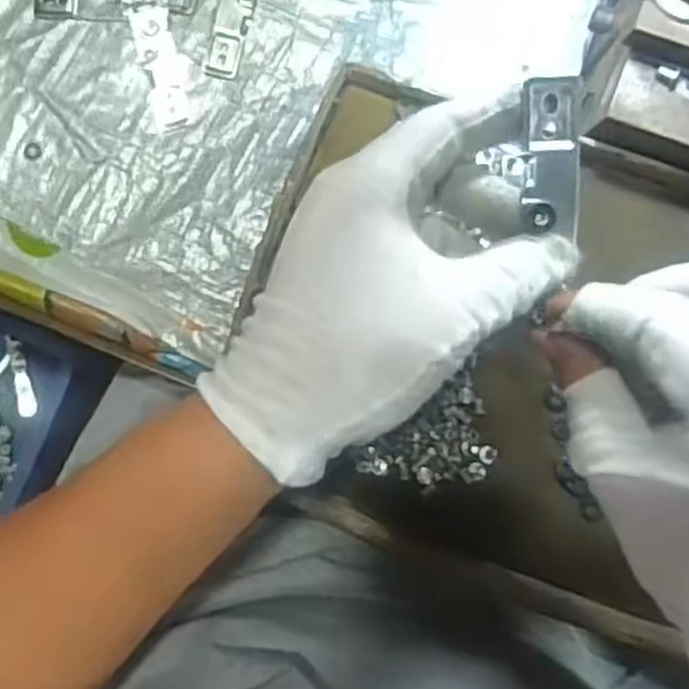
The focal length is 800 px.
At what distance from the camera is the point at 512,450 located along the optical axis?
14.12 inches

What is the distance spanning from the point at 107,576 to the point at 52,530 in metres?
0.026

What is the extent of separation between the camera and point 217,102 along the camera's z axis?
0.437 meters

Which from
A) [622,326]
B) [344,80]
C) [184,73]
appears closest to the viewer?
[622,326]

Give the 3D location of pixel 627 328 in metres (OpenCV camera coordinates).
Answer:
(0.084, -0.007, 0.251)

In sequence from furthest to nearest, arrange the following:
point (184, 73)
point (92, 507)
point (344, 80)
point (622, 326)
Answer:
point (184, 73)
point (344, 80)
point (92, 507)
point (622, 326)

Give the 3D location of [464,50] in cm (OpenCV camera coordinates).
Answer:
(6.7, -16.7, 44.2)

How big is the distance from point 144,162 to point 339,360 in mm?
243

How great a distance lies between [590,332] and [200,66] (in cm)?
28.0

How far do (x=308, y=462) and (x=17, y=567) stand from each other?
0.396 feet

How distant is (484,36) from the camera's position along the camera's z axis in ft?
1.455

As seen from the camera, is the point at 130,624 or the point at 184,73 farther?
the point at 184,73

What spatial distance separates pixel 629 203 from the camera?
0.371 meters

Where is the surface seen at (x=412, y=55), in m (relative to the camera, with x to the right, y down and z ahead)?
(0.037, -0.161, 0.433)

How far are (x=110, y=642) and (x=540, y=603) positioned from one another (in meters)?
0.176

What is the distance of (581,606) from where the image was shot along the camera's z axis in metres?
0.357

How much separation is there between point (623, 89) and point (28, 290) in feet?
0.983

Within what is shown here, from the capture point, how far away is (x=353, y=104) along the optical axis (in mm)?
365

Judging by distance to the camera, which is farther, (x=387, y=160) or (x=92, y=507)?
(x=92, y=507)

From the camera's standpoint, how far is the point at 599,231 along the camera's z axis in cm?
37.8

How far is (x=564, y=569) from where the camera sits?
14.01 inches

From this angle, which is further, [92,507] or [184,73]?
[184,73]

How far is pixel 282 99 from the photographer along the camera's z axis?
0.437 meters
